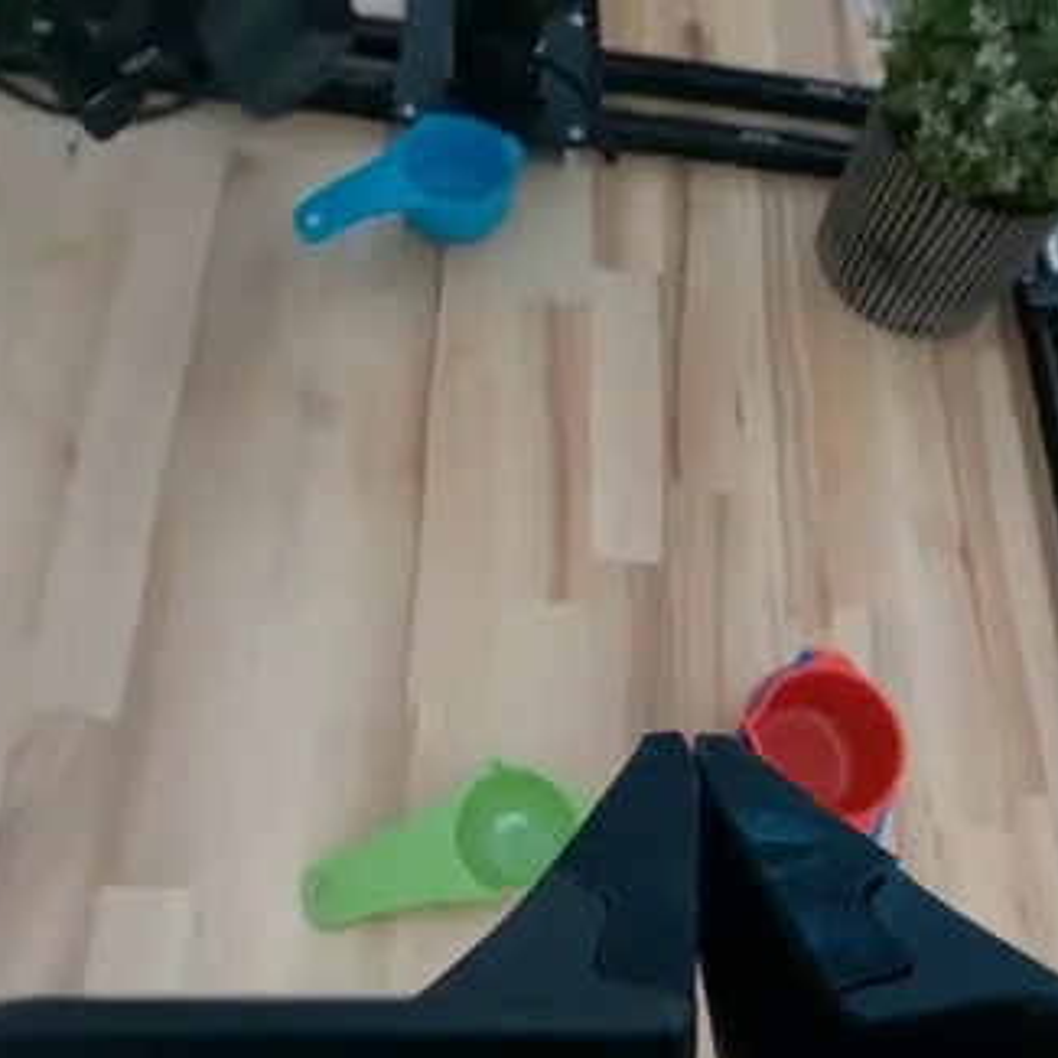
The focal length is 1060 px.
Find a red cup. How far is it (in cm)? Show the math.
Position in the image: (828, 734)
Edge pixels: (769, 677), (903, 785)
Apparent size = √((903 − 769)² + (785 − 677)²) = 172 px
Physical size ≈ 8.2 cm
Depth = focal length × physical size / apparent size = 1060 × 8.2 / 172 = 50.5 cm
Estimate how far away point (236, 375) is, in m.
0.597
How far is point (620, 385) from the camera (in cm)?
64.1
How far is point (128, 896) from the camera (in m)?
0.480
